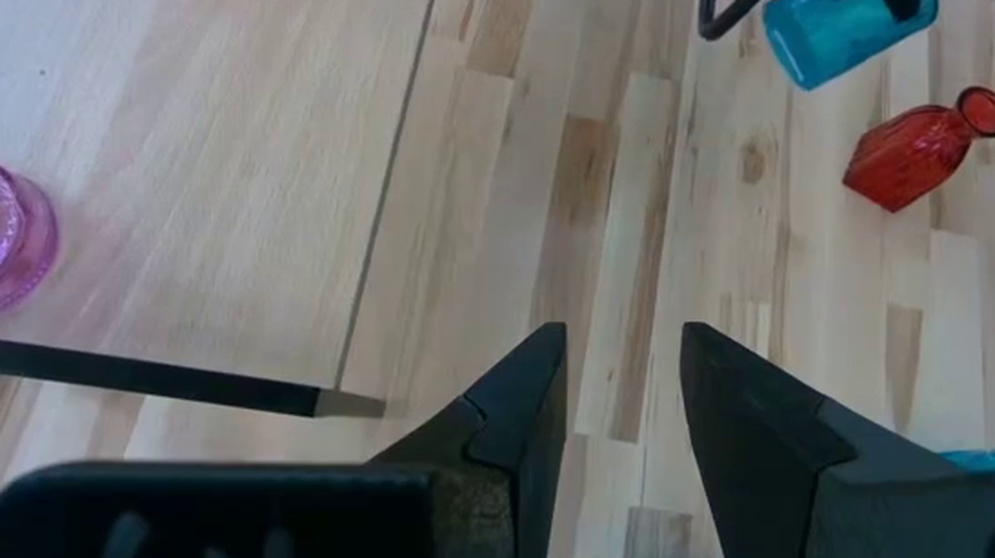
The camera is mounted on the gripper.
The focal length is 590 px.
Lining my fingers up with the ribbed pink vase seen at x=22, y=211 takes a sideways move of 23 cm left.
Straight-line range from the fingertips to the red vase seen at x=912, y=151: 40 cm.
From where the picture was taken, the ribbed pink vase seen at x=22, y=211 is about 23 cm away.
